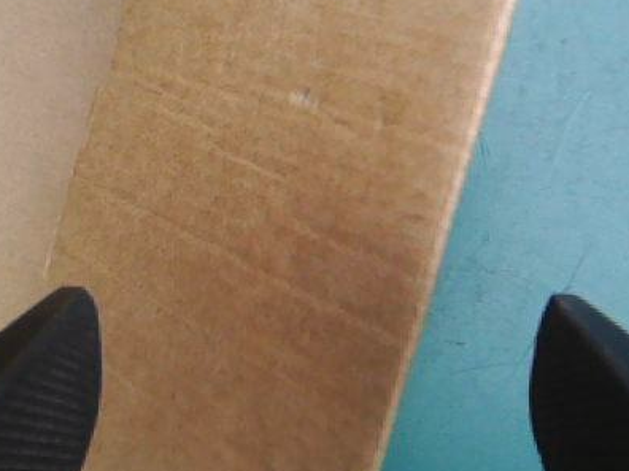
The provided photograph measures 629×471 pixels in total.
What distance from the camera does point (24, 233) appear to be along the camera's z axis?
10.43 inches

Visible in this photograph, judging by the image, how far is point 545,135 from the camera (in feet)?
0.83

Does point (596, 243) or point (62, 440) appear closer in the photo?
point (62, 440)

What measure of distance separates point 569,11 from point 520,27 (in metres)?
0.02

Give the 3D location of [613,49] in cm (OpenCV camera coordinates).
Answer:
(9.6, -5.9, 24.7)

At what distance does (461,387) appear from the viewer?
0.878 ft

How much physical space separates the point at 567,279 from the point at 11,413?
204 mm

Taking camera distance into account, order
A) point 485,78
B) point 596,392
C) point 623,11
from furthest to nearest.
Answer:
point 623,11 → point 485,78 → point 596,392

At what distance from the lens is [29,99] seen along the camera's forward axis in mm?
257

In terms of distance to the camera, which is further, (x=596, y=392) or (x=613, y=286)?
(x=613, y=286)

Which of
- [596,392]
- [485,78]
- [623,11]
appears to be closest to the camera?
[596,392]

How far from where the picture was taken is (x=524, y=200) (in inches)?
10.09

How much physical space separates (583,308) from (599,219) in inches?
5.91

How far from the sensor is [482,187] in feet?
0.84

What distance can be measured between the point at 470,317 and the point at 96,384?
163mm

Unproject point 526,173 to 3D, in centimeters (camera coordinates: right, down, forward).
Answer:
(6.9, -2.0, 25.5)

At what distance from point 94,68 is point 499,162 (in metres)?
0.14

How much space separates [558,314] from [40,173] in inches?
7.75

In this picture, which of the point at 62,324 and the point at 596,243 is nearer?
the point at 62,324

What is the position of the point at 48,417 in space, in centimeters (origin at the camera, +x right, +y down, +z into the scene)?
(-3.4, 2.3, 10.4)

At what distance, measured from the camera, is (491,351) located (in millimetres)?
265

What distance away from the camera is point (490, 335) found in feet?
0.87

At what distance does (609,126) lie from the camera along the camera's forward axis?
25.1cm
